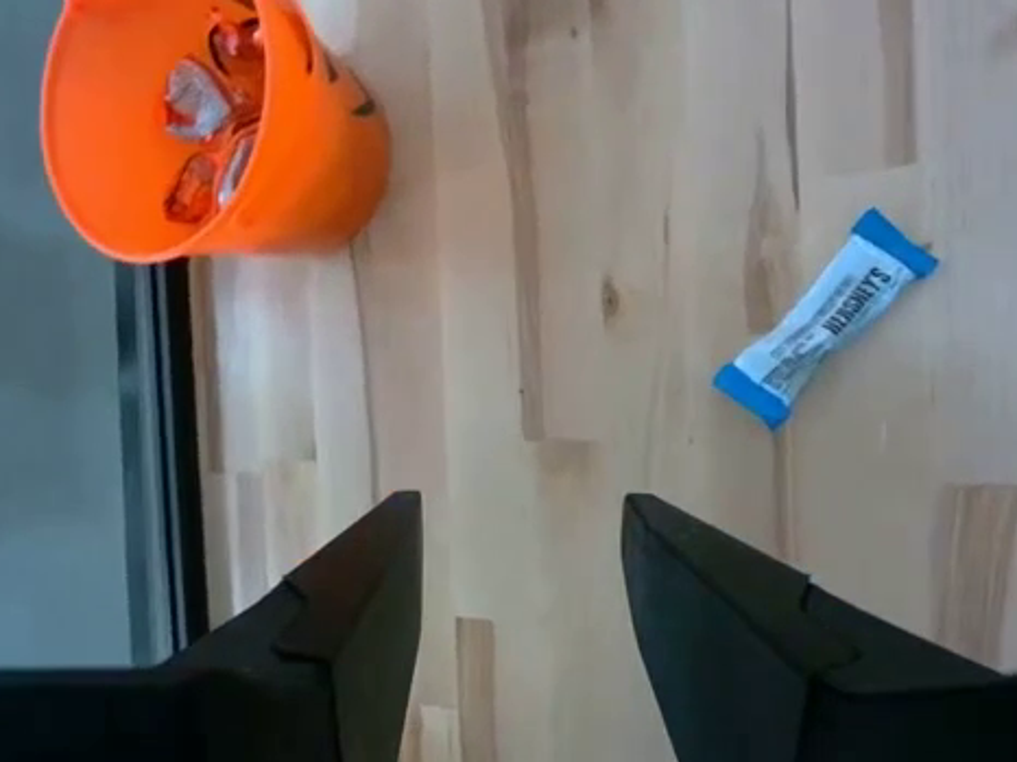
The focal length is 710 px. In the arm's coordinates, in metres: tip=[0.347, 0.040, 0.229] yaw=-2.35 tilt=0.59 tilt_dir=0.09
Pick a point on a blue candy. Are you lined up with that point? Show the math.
Blue candy: at (823, 319)
Going straight down, the gripper lands at: (721, 448)
Gap right in the image ≈ 0.042 m
Gap up in the image ≈ 0.054 m
Image right, in the arm's axes = (cos(yaw), sin(yaw)) = (cos(-2.35), sin(-2.35)) = (-0.703, -0.711)
Image up, in the arm's axes = (-sin(yaw), cos(yaw)) = (0.711, -0.703)
Move = gap right × image right + gap up × image up = 0.042 × (-0.703, -0.711) + 0.054 × (0.711, -0.703) = (0.009, -0.068) m
Goal = tip + move = (0.347, 0.040) + (0.009, -0.068) = (0.356, -0.028) m
Length of the move = √(0.009² + (-0.068)²) = 0.069 m
Lined up (within 0.02 m)? 0.069 ≥ 0.02, so no
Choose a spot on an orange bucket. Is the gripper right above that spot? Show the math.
Orange bucket: at (210, 121)
Going straight down, the gripper lands at: (721, 448)
Gap right in the image ≈ -0.227 m
Gap up in the image ≈ 0.160 m
Image right, in the arm's axes = (cos(yaw), sin(yaw)) = (cos(-2.35), sin(-2.35)) = (-0.703, -0.711)
Image up, in the arm's axes = (-sin(yaw), cos(yaw)) = (0.711, -0.703)
Move = gap right × image right + gap up × image up = -0.227 × (-0.703, -0.711) + 0.160 × (0.711, -0.703) = (0.273, 0.049) m
Goal = tip + move = (0.347, 0.040) + (0.273, 0.049) = (0.620, 0.089) m
Length of the move = √(0.273² + 0.049²) = 0.277 m
Lined up (within 0.02 m)? 0.277 ≥ 0.02, so no
